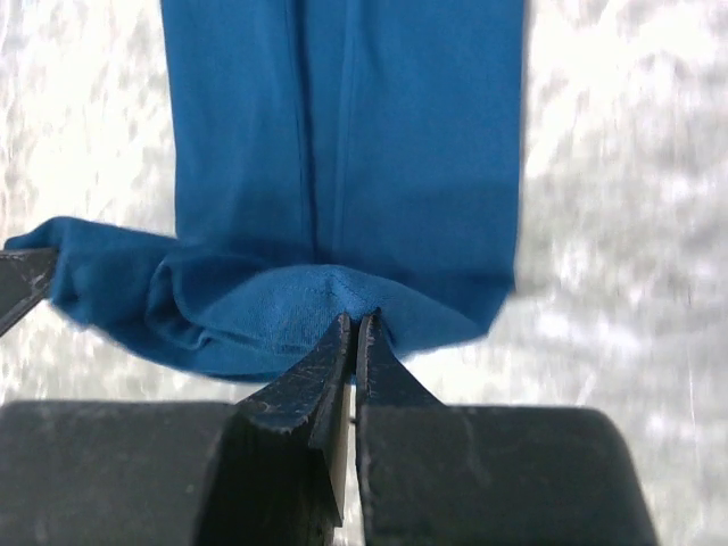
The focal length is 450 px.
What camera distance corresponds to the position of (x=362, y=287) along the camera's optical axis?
0.15m

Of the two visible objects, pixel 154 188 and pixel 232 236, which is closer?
pixel 232 236

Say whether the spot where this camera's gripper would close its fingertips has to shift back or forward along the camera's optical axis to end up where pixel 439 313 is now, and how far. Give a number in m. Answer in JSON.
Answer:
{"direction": "forward", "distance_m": 0.041}

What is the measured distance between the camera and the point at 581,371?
0.753 feet

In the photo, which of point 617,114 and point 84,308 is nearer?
point 84,308

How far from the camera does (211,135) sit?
0.940 ft

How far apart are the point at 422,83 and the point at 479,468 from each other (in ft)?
0.75

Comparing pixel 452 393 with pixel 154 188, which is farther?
pixel 154 188

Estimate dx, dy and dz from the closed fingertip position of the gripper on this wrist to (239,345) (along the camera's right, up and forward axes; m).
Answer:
(-0.046, -0.010, 0.024)

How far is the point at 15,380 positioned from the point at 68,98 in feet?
0.91

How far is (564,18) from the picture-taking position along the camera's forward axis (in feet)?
0.68

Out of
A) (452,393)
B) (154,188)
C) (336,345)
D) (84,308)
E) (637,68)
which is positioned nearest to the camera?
(336,345)

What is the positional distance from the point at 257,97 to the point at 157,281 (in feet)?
0.48

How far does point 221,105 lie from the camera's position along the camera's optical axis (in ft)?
0.92

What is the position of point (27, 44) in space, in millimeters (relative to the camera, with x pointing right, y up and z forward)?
(-268, 175, 343)

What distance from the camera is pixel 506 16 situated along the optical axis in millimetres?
213

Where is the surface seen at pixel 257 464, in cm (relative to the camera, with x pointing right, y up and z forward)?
(-1.1, -1.8, 4.1)

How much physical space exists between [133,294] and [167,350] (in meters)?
0.03

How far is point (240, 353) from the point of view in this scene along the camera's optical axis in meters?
0.18

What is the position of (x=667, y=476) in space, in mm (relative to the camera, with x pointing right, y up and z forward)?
(147, -103, 222)

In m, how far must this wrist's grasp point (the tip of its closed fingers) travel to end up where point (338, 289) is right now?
0.01

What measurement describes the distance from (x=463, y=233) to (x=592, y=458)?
0.687ft

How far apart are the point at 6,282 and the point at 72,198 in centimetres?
19.2

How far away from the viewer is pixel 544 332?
0.766 ft

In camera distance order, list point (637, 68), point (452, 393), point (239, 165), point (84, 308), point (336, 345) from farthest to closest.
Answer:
point (239, 165), point (452, 393), point (637, 68), point (84, 308), point (336, 345)

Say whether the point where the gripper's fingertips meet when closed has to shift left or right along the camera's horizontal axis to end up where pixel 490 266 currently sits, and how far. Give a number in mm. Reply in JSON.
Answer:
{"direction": "right", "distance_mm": 67}

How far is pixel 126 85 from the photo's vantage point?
31.3 centimetres
